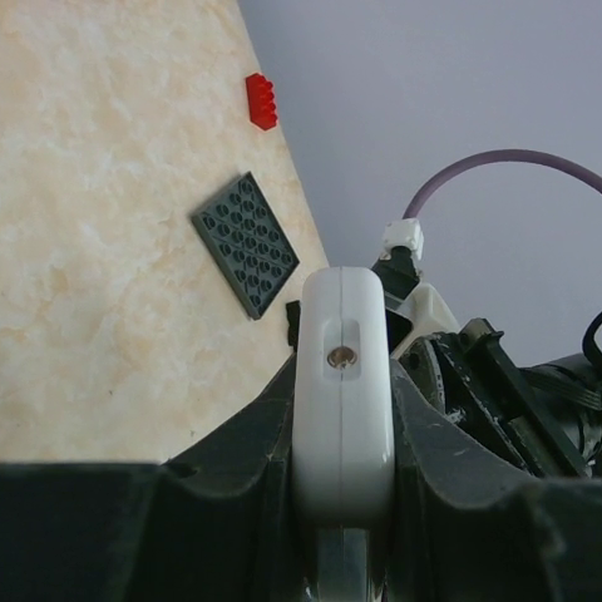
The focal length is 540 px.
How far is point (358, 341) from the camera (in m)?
0.099
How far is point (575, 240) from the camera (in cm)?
70.6
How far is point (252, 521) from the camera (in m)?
0.061
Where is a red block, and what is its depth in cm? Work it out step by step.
Location: (258, 87)
Edges: (258, 73), (264, 130)
Span in the image = √((264 - 258)² + (130 - 73)²) = 57 px
Real span ≈ 7.3 cm
Depth = focal length · real span / span in the image = 540 · 7.3 / 57 = 69.2 cm
